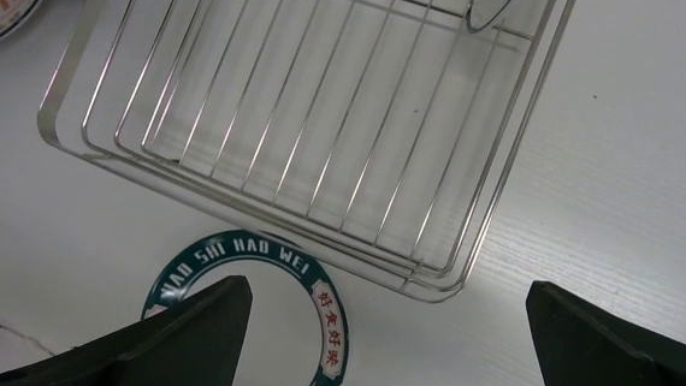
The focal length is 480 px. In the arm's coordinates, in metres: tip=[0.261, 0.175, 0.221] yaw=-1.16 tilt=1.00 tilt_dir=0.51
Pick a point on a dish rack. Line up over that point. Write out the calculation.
Dish rack: at (295, 81)
Going straight down, the gripper lands at: (433, 287)
Gap right in the image ≈ -0.114 m
Gap up in the image ≈ 0.178 m
Image right, in the arm's axes = (cos(yaw), sin(yaw)) = (cos(-1.16), sin(-1.16)) = (0.399, -0.917)
Image up, in the arm's axes = (-sin(yaw), cos(yaw)) = (0.917, 0.399)
Move = gap right * image right + gap up * image up = -0.114 * (0.399, -0.917) + 0.178 * (0.917, 0.399) = (0.118, 0.176) m
Target = tip + move = (0.261, 0.175) + (0.118, 0.176) = (0.379, 0.351) m
Length of the move = sqrt(0.118^2 + 0.176^2) = 0.212 m
Lined up already (within 0.02 m)? 0.212 >= 0.02, so no
